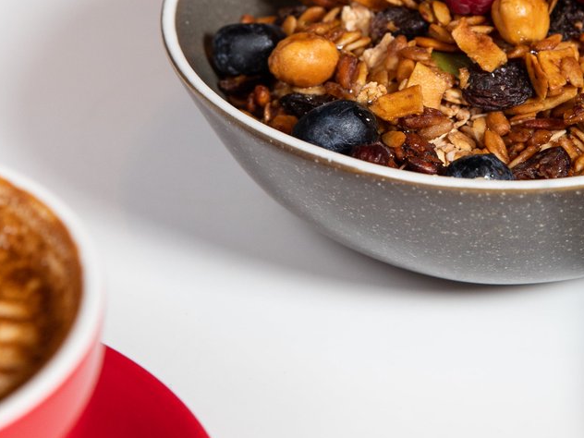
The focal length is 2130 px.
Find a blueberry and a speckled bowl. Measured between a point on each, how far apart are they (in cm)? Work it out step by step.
Blueberry: at (338, 127), depth ~ 41.7 cm
Speckled bowl: at (506, 209), depth ~ 39.3 cm
Difference in the image plane ~ 3.5 cm
Depth difference = 41.7 - 39.3 = 2.4 cm
Distance = sqrt(difference in the image plane**2 + depth difference**2) = sqrt(3.5**2 + 2.4**2) = 4.2 cm
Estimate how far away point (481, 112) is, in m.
0.43
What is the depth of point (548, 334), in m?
0.43
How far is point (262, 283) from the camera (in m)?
0.45
